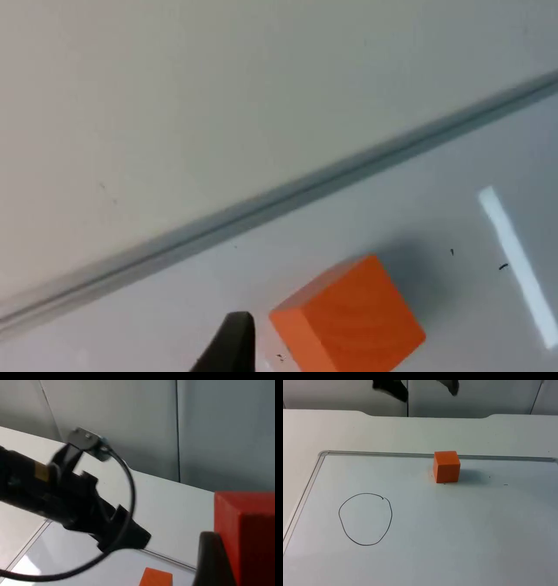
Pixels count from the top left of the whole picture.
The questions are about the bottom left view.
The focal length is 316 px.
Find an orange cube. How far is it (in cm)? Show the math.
Position in the image: (156, 578)
Endpoints: (142, 576), (172, 576)
Span in pixels = 172 - 142 = 30 px
True span ≈ 5.2 cm
Depth = focal length · true span / span in pixels = 316 · 5.2 / 30 = 54.8 cm
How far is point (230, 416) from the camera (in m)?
0.658
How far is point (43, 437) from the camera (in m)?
1.022
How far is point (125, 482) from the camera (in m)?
0.792
